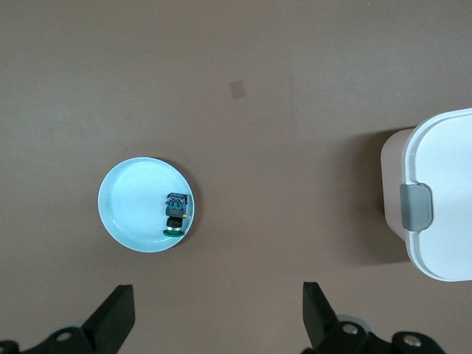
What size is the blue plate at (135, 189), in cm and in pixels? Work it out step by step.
Real size ~ 18.3 cm
Edge pixels: (98, 204), (193, 204)
Size in the image = 193 - 98 = 95 px
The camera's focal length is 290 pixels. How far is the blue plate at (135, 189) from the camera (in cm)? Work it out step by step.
Distance = focal length * real size / size in the image = 290 * 18.3 / 95 = 55.9 cm
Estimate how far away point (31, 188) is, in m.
0.56
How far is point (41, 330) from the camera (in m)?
0.61
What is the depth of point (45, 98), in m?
0.53
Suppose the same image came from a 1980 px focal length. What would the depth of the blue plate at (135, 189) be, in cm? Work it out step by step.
Distance = focal length * real size / size in the image = 1980 * 18.3 / 95 = 381.4 cm
